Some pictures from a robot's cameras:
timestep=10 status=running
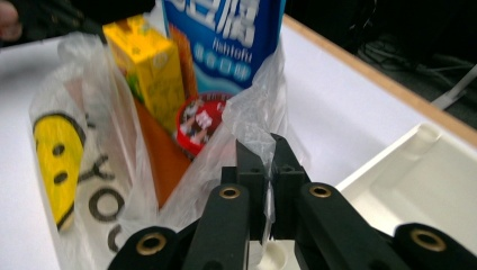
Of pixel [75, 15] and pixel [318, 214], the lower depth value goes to pixel [318, 214].
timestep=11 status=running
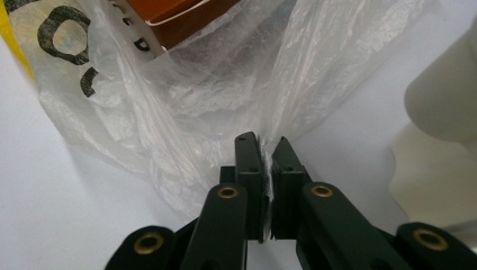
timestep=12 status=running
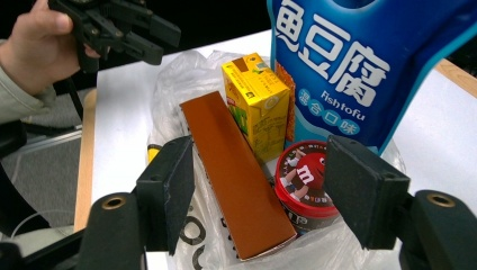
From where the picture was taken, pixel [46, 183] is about 1.085 metres away.
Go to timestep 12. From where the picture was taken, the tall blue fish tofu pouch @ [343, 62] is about 0.171 metres away.
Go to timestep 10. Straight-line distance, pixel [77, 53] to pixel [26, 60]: 0.159 metres.
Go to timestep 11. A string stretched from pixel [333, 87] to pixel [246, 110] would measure 0.041 metres.
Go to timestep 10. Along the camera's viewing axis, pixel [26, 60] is 0.347 metres out.
